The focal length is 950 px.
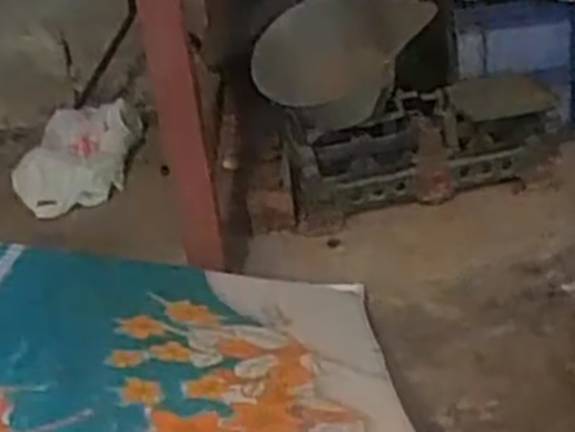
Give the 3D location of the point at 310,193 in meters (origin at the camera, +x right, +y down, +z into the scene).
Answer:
(0.038, -0.036, 1.543)

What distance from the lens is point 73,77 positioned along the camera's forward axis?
6.674 ft

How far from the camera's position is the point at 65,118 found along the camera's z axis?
1825 millimetres

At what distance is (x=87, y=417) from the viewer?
36.54 inches

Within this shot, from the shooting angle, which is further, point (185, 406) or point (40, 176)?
point (40, 176)

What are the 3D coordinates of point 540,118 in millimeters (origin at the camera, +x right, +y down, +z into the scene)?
(428, -165, 1583)

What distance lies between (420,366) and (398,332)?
3.44 inches

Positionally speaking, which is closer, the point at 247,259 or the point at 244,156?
the point at 247,259

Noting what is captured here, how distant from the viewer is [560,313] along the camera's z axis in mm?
1269

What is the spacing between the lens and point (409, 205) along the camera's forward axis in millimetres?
1550

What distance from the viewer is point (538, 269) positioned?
139.7cm

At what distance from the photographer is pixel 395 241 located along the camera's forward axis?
4.857ft

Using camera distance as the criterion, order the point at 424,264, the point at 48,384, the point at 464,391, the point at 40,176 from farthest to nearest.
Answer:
the point at 40,176, the point at 424,264, the point at 464,391, the point at 48,384

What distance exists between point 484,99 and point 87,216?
28.55 inches

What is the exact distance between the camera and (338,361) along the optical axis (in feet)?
3.648

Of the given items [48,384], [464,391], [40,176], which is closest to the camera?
[48,384]

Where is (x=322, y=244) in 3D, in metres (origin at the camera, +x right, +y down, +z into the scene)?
(0.056, 0.045, 1.507)

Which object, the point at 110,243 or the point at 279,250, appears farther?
the point at 110,243

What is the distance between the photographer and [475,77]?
5.148ft

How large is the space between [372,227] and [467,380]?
392 mm

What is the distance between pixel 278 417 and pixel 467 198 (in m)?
0.712

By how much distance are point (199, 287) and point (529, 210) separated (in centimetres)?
60.0

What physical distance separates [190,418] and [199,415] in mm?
13
